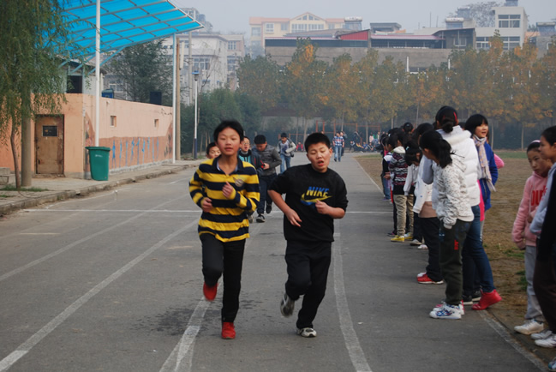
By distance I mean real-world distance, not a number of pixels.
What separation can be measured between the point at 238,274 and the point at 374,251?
210 inches

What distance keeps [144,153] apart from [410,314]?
3004 centimetres

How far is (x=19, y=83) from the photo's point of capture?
680 inches

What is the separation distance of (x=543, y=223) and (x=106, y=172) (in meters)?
22.1

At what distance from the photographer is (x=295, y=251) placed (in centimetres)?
607

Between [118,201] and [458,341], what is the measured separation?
14284 millimetres

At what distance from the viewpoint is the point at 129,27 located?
112 ft

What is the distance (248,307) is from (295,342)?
1.35 meters

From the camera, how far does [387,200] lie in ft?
64.8

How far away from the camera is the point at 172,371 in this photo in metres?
5.29

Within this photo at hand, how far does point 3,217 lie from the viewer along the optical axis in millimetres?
15391

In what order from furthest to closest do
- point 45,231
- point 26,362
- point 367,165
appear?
point 367,165 → point 45,231 → point 26,362

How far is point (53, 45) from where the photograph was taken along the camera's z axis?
60.2 feet

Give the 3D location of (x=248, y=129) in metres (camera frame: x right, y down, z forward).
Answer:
(-3.10, -5.98, 78.81)

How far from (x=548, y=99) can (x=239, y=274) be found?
7296 cm

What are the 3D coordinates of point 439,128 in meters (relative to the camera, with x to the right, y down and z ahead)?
(1.64, -0.59, 7.50)

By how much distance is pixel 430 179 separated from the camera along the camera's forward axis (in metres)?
7.28

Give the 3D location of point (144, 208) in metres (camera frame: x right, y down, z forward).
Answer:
(-3.09, 0.52, 17.08)

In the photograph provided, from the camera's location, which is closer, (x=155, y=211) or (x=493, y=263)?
(x=493, y=263)

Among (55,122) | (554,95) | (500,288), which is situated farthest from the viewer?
(554,95)

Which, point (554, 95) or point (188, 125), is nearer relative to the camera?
point (188, 125)

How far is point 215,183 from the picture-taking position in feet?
19.6
